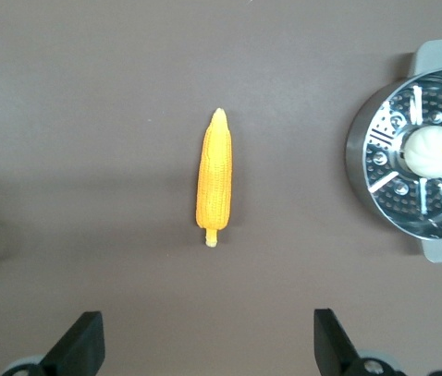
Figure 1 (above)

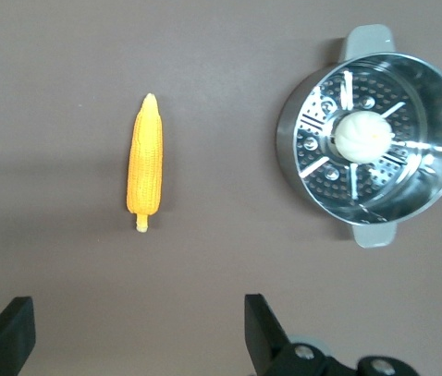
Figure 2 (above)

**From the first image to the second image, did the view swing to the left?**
no

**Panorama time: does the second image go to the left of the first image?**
no

